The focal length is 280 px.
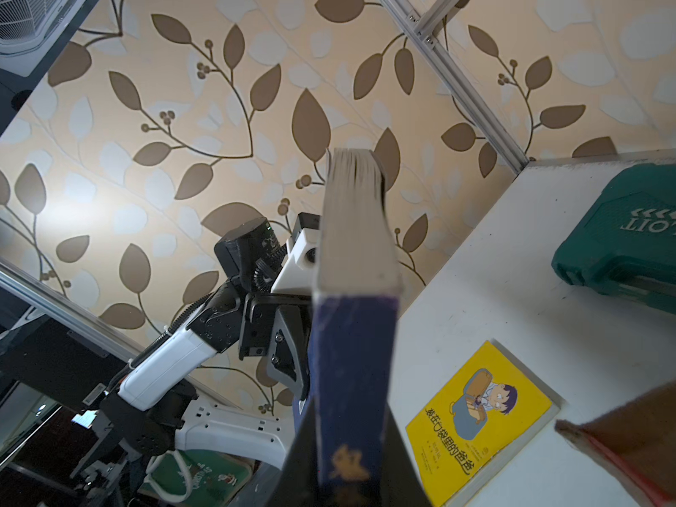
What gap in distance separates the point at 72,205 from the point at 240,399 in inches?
24.57

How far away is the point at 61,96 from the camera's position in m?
0.604

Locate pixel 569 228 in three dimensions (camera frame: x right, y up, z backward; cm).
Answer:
(42.1, 4.3, -51.0)

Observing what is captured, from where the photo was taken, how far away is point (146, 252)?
702 mm

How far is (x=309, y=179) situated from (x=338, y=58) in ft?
0.884

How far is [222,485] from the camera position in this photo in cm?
78.4

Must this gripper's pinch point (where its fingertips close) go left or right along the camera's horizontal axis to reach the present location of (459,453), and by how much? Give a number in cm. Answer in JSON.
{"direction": "right", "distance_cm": 17.4}

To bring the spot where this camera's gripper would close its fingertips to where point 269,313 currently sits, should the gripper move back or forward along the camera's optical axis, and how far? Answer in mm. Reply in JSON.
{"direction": "forward", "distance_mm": 198}

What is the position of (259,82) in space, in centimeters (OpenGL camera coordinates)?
(-18.1, 37.1, -65.2)

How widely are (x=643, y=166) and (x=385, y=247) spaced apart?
0.569m

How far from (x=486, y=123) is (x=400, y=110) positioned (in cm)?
23.2

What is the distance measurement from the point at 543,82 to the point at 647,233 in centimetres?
36.7

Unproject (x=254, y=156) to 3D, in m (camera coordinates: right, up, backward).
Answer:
(-0.202, 0.221, -0.688)

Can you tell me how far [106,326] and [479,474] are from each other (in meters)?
0.854

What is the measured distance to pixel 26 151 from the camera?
618 mm

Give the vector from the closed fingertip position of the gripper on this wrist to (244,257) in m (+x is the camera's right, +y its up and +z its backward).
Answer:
(-0.113, 0.045, -0.246)

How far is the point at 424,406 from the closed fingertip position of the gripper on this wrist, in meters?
0.486

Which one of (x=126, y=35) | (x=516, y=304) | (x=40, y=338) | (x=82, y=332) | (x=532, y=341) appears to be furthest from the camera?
(x=40, y=338)

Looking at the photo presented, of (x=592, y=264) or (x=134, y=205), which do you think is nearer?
(x=592, y=264)

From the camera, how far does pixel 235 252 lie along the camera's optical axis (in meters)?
0.344

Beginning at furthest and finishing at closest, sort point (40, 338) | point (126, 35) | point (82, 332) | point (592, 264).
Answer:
1. point (40, 338)
2. point (82, 332)
3. point (126, 35)
4. point (592, 264)

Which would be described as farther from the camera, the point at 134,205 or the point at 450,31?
the point at 134,205

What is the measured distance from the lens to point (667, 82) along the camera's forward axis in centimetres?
41.1

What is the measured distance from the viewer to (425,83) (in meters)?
0.707

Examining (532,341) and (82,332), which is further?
(82,332)

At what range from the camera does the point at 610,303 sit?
0.384m

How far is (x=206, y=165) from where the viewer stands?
2.221 feet
